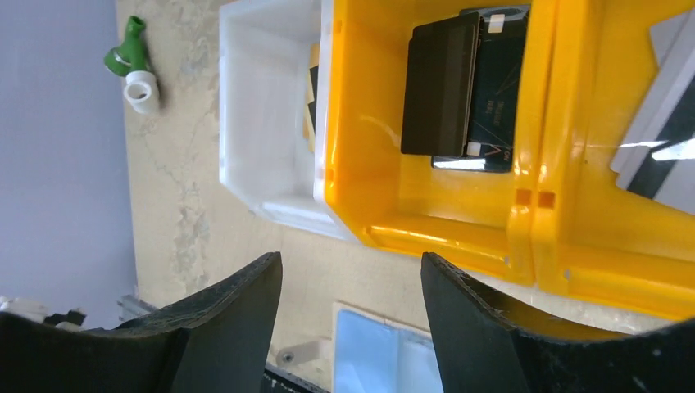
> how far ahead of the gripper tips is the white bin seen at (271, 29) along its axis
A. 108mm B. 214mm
B
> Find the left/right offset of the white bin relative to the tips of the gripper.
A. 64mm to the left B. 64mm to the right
A
